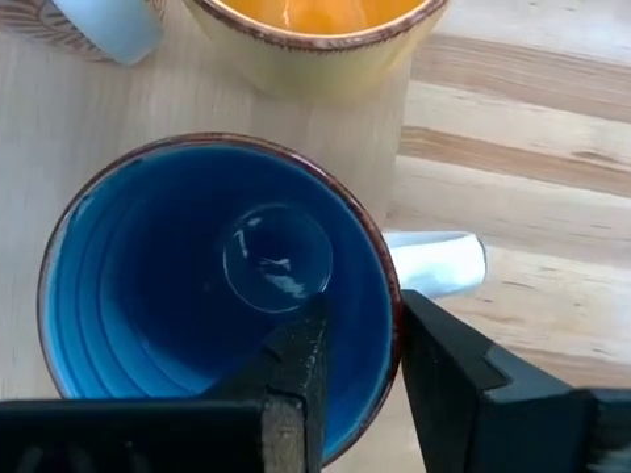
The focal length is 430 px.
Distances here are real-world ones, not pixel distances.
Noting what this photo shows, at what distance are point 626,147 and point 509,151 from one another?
0.243 feet

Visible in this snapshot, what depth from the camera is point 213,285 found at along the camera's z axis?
154 mm

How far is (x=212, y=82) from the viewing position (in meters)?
0.200

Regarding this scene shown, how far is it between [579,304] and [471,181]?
10.3 centimetres

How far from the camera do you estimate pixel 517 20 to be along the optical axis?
248 millimetres

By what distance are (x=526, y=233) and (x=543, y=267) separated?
24 millimetres

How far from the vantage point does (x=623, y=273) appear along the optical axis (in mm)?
261

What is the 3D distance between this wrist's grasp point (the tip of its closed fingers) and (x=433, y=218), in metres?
0.159

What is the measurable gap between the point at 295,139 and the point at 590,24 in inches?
7.77

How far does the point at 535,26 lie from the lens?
0.249 m

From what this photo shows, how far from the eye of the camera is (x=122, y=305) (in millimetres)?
120

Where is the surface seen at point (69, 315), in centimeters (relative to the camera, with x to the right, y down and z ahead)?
(-5.9, 1.9, 10.3)

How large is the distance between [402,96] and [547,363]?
188mm

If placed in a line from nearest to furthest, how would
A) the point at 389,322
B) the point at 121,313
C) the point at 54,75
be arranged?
the point at 389,322
the point at 121,313
the point at 54,75

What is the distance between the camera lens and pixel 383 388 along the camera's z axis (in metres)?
0.098

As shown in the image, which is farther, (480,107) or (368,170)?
(480,107)

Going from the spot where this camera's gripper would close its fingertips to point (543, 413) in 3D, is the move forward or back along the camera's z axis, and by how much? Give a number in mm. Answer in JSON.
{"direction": "back", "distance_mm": 62}

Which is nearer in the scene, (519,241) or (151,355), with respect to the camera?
(151,355)

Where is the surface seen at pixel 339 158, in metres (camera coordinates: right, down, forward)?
(0.012, -0.037, 0.205)

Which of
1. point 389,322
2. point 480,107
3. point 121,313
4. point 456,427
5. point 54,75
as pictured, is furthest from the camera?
point 480,107

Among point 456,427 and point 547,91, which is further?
point 547,91

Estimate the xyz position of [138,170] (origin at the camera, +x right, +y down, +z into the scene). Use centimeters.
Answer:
(-4.1, -1.5, 9.9)

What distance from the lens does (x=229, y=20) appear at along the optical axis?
9.8 centimetres

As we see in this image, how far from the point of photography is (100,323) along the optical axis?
0.112 m

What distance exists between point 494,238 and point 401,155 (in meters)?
0.076

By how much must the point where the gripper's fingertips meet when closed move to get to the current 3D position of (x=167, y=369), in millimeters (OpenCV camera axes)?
(-55, 20, 14)

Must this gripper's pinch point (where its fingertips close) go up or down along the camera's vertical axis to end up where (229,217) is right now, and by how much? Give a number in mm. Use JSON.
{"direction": "up", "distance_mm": 25}
